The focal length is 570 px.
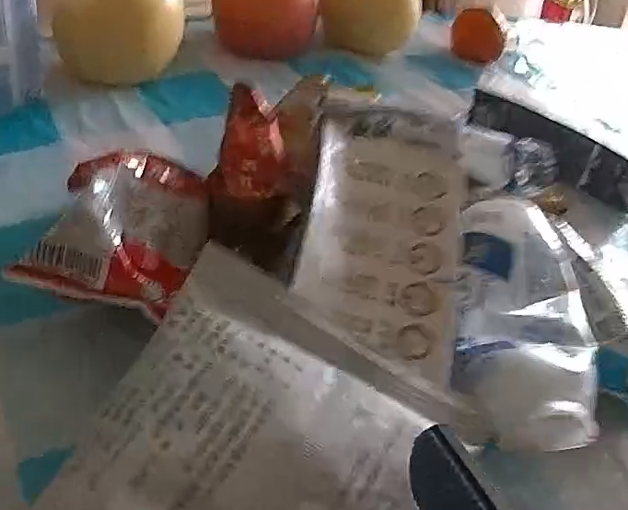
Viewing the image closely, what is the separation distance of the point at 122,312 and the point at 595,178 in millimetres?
301

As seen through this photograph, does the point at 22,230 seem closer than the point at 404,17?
Yes

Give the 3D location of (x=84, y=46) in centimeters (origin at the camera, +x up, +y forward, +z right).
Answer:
(12.3, 29.3, -12.8)

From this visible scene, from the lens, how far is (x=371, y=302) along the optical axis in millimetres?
168

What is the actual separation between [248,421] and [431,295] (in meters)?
0.072

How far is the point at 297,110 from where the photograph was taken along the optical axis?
0.244m

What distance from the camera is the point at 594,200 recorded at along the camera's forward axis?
0.341m

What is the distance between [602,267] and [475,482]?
167mm

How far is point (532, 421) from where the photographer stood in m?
0.157

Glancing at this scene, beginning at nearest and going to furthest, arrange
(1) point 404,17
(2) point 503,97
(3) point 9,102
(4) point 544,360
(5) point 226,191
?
1. (4) point 544,360
2. (5) point 226,191
3. (3) point 9,102
4. (2) point 503,97
5. (1) point 404,17

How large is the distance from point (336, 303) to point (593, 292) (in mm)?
119

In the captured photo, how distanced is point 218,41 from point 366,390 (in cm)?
31.9

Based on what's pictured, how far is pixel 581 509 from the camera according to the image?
0.180m

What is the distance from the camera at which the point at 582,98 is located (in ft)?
1.558

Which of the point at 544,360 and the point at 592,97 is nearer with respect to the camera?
the point at 544,360

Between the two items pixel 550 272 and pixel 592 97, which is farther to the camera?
pixel 592 97

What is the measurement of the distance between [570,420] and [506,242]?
68 mm

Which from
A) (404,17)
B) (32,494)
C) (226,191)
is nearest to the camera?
(32,494)

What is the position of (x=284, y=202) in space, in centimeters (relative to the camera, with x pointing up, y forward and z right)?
(1.8, 19.6, -1.0)

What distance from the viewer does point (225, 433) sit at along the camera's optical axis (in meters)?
0.130

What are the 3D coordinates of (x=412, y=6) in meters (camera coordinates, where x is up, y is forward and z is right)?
(0.189, 0.404, 0.084)

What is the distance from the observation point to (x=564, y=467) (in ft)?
0.631

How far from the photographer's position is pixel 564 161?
1.120 feet
